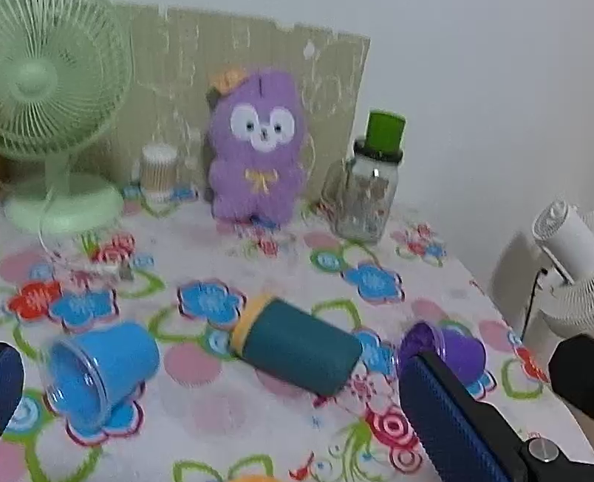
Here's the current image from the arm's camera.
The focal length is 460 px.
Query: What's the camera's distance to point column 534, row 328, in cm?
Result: Around 87.6 centimetres
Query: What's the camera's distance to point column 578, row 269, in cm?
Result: Around 77.2 centimetres
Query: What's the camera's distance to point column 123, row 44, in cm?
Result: Around 42.6 centimetres
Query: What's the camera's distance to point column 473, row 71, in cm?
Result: Around 73.4 centimetres
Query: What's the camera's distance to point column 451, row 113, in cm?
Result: Around 76.5 centimetres
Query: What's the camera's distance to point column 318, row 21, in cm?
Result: Around 63.4 centimetres
